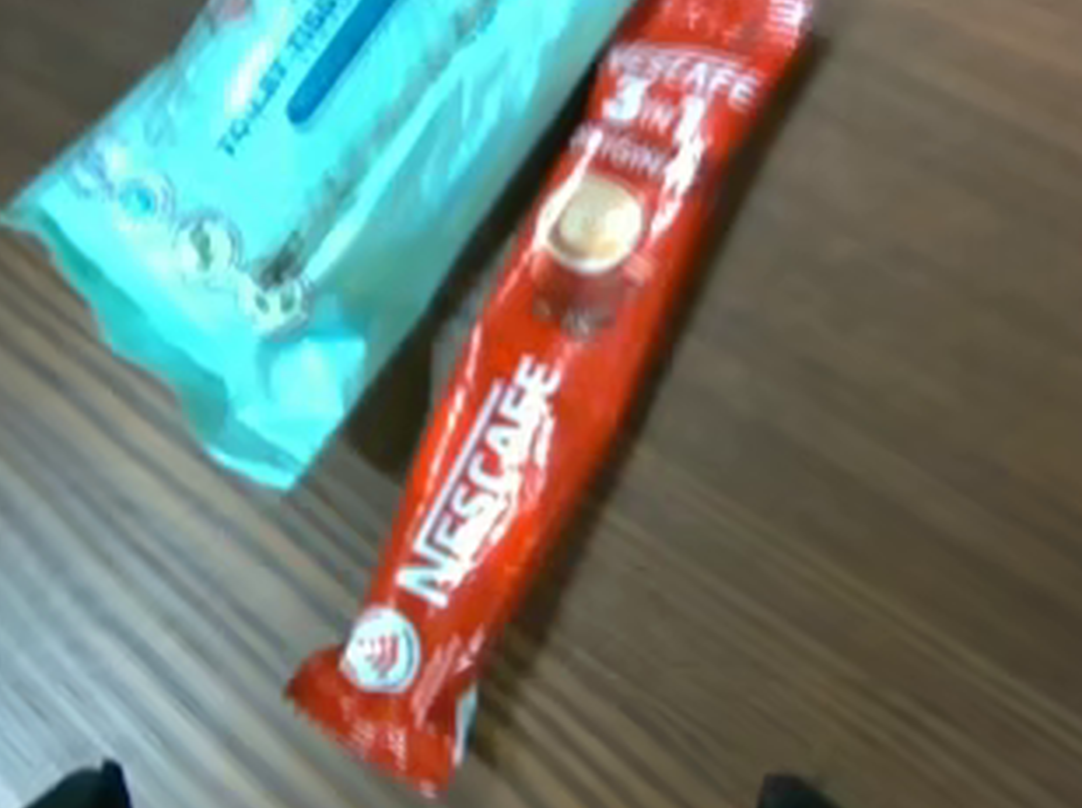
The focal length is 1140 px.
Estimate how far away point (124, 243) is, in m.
0.203
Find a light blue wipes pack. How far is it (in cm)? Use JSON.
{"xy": [257, 215], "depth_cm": 19.6}
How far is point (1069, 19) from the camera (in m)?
0.191
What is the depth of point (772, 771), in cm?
18.6
